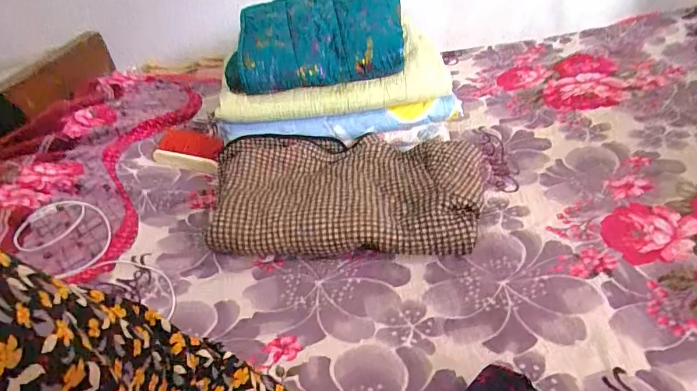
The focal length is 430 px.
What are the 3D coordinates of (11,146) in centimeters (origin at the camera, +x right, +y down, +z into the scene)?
(-74.2, -10.9, 95.1)

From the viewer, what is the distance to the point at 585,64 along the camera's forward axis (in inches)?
44.81

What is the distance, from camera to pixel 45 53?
1.29 m

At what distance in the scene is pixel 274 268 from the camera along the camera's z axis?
2.353 feet

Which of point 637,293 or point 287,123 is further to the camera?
point 287,123

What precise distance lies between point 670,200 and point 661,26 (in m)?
0.77

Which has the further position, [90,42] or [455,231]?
[90,42]

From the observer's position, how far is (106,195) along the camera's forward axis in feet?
2.94

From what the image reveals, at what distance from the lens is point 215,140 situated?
3.446 feet

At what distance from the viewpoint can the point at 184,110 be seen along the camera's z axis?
1231 mm

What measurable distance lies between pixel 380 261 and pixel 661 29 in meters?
1.11

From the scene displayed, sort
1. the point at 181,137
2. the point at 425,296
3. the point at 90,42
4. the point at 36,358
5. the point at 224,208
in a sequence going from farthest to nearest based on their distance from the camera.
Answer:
the point at 90,42, the point at 181,137, the point at 224,208, the point at 425,296, the point at 36,358

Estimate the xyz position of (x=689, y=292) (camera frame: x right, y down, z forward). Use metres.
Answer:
(0.453, 0.130, 0.574)

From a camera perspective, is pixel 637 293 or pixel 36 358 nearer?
pixel 36 358

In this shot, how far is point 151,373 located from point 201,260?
0.50 meters

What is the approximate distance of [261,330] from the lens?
0.63 meters

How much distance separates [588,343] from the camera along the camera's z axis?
53.6 cm

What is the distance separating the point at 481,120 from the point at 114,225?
81.7 cm

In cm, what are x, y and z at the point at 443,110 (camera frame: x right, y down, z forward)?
(19.7, -17.7, 89.2)

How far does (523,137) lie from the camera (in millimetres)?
934

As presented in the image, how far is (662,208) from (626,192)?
0.200ft

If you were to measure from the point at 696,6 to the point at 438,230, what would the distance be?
121.4 centimetres

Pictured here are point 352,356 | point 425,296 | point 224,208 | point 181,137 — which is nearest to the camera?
point 352,356
